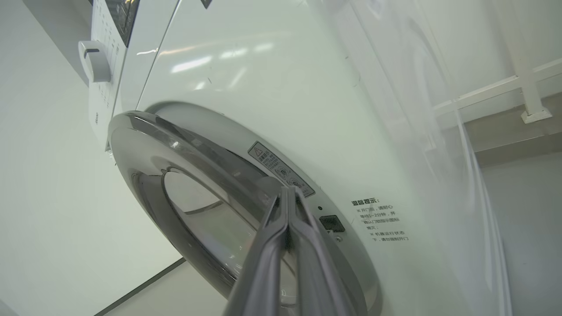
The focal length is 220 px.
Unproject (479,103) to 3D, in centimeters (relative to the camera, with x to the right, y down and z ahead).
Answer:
(70.1, -18.2, 72.9)

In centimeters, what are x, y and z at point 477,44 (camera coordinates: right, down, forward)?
(66.0, -36.9, 68.6)

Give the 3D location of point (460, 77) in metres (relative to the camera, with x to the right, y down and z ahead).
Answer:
(0.653, -0.281, 0.754)

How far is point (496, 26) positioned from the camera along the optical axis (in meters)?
0.636

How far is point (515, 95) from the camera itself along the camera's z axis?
0.666m

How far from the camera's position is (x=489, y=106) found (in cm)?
74.0

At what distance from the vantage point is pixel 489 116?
2.584 ft

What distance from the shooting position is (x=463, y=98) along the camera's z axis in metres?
0.760

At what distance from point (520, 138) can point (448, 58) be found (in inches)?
13.82

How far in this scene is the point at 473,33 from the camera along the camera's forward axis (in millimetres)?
676

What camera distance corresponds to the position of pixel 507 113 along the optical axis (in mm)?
753

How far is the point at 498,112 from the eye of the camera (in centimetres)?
76.1

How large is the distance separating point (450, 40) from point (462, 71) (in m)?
0.116

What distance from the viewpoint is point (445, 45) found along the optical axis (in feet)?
2.395
